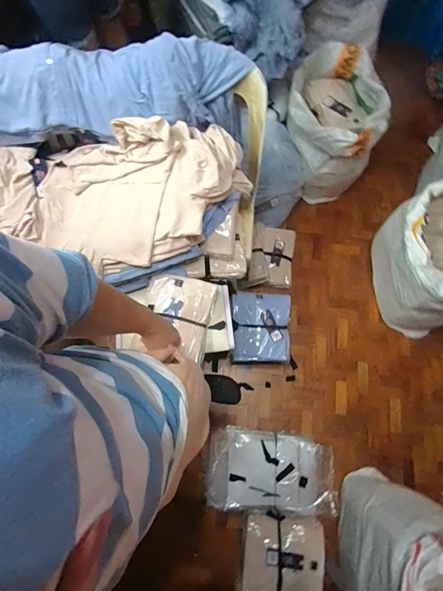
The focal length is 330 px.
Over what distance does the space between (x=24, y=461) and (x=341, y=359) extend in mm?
1350

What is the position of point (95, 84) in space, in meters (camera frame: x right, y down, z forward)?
(-0.323, -0.539, 0.833)

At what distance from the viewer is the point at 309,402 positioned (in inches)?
52.34

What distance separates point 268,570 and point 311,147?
1.535 meters

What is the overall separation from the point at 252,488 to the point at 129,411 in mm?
954

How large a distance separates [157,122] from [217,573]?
1.463m

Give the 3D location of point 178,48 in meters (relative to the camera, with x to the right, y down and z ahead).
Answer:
(-0.108, -0.614, 0.810)

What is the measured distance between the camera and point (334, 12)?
1.288m

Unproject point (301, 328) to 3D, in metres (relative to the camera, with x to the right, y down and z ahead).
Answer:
(0.345, 0.143, 1.409)

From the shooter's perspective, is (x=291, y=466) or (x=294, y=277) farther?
(x=294, y=277)

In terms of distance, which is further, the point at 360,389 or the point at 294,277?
the point at 294,277

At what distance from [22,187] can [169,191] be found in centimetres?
40.3

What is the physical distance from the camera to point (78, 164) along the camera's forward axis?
3.008 ft

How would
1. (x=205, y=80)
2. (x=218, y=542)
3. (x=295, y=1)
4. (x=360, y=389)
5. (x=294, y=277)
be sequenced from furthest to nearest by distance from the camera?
(x=294, y=277), (x=360, y=389), (x=218, y=542), (x=295, y=1), (x=205, y=80)

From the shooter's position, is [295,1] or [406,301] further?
[406,301]

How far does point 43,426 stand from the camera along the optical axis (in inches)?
6.96

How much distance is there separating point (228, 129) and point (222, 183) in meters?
0.241

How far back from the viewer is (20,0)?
93.7 cm

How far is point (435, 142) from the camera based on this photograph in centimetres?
155.1

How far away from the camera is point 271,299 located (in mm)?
1222

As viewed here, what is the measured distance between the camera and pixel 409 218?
1075 millimetres

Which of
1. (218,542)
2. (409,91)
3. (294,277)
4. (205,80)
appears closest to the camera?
(205,80)

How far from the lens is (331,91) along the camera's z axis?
1.304m
